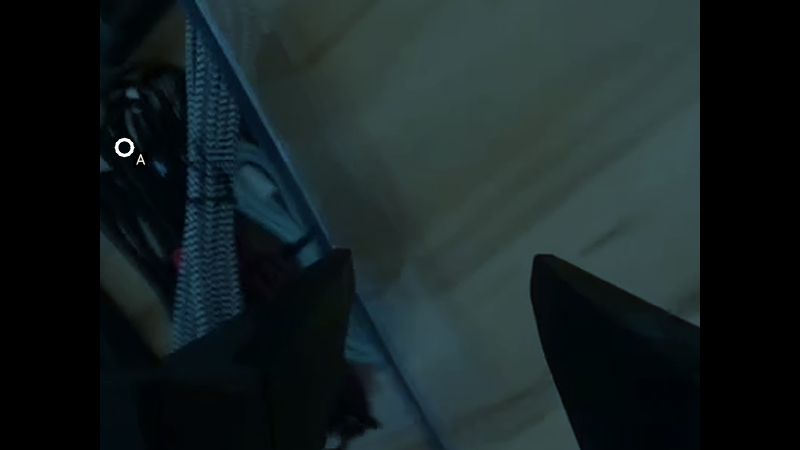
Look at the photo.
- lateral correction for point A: left
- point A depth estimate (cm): 20.8
